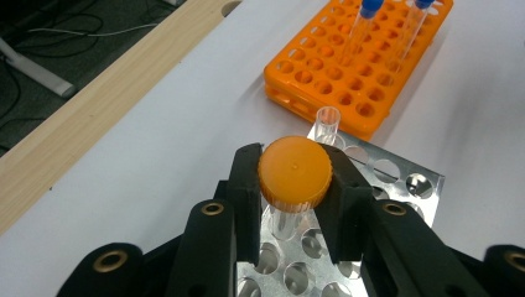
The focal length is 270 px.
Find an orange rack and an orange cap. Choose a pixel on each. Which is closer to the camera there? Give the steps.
Orange rack: pixel (311, 83), depth ≈ 26.3 cm
Orange cap: pixel (294, 162), depth ≈ 8.5 cm
Comparison: 8.5 < 26.3
Closer: orange cap
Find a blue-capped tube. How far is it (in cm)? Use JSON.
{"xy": [362, 21], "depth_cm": 22.5}
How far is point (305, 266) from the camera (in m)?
0.162
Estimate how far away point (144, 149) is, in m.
0.285
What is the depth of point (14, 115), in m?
1.139
